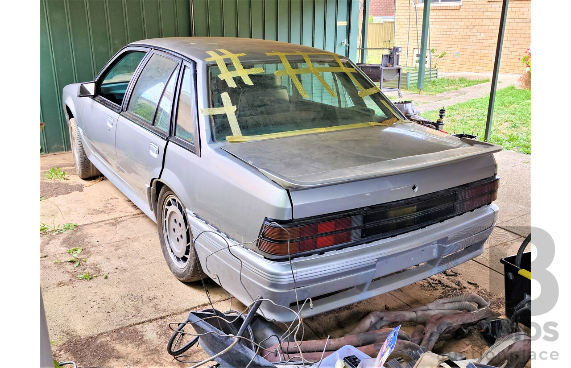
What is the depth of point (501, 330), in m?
2.68
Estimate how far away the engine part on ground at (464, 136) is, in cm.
424.2
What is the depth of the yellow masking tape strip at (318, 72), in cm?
360.4
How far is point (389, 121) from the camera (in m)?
3.63
